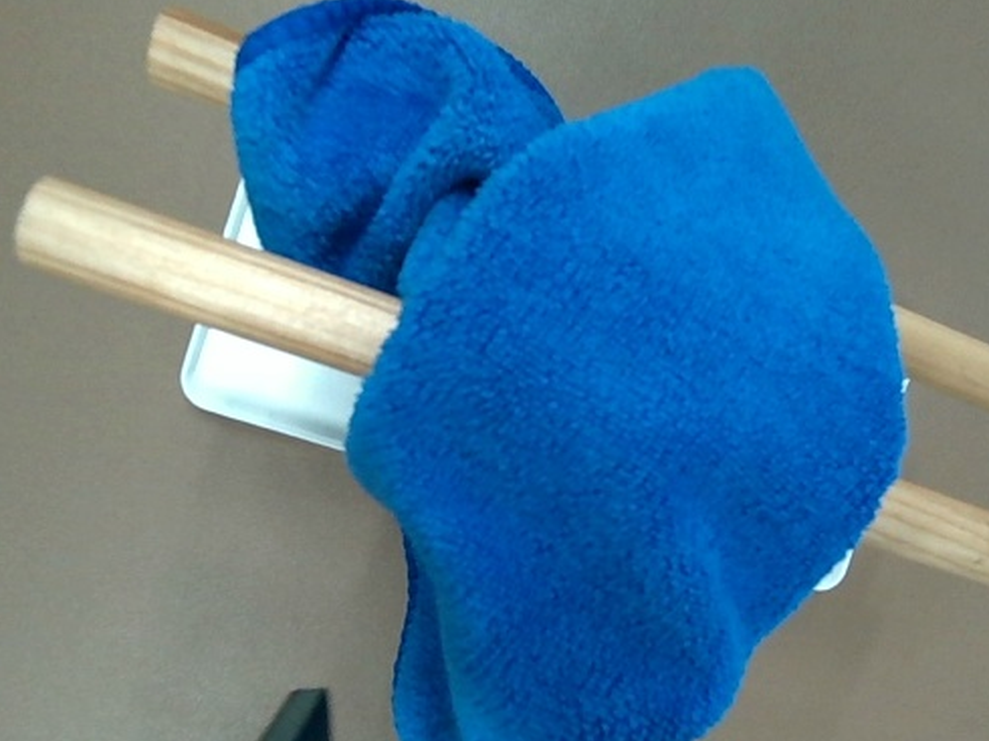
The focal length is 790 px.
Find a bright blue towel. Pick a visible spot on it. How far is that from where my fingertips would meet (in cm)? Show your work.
Where the fingertips would meet: at (471, 724), depth ≈ 16.4 cm
Bright blue towel: at (628, 420), depth ≈ 11.9 cm
Forward = object depth − fingertip depth = 11.9 − 16.4 = -4.5 cm
Right of the fingertips ≈ 2.7 cm
Down from the fingertips ≈ -6.3 cm
Straight-line distance = √(forward² + right² + down²) = √((-4.5)² + 2.7² + (-6.3)²) = 8.2 cm
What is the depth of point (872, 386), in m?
0.135
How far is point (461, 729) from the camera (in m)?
0.125
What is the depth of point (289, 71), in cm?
13.7
